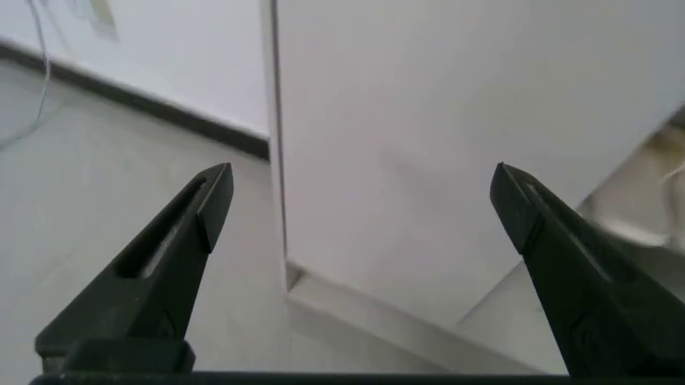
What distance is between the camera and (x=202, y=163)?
80.2 centimetres

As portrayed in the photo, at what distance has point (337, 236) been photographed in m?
0.430

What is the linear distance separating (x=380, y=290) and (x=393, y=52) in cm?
33.7

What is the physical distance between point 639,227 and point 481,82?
0.235 m

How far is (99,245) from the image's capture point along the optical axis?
0.661 m

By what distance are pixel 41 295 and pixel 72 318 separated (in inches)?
28.11

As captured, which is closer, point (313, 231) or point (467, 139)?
point (467, 139)

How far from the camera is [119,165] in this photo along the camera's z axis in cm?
78.3

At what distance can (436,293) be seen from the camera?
43.7 centimetres

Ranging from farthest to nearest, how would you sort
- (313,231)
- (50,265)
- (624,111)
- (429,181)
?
(50,265) > (313,231) > (429,181) > (624,111)

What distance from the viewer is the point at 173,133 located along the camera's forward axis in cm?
85.7

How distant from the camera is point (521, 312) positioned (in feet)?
1.611

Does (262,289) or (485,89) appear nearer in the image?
(485,89)

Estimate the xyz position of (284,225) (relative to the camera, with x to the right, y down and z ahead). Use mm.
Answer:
(-71, 43, 453)

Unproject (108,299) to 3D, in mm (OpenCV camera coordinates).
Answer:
(-48, 22, 72)

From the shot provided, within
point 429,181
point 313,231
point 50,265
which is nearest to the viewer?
point 429,181

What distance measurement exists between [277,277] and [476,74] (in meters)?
0.524

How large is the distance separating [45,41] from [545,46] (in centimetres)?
109.2

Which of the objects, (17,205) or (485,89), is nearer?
(485,89)

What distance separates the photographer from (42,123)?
84.8 cm

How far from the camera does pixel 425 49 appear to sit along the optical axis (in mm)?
237

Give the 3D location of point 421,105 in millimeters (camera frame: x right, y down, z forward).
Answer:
(63, -67, 267)

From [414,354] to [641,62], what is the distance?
52.3cm
